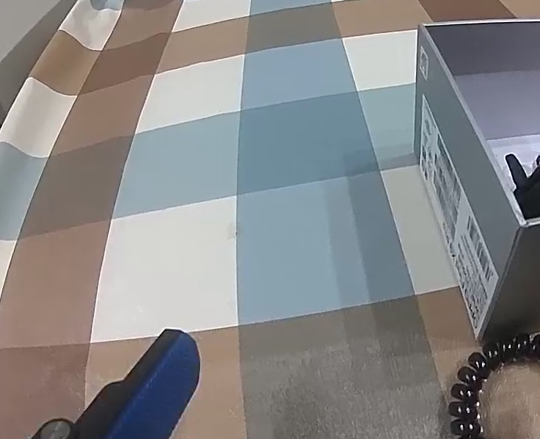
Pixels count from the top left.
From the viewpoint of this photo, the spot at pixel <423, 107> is 159 mm away.
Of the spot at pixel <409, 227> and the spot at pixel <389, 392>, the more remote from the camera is the spot at pixel <409, 227>.
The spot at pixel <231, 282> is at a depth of 170 mm.
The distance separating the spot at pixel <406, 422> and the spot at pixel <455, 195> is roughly 73 mm.
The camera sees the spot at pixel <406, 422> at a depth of 123 mm.
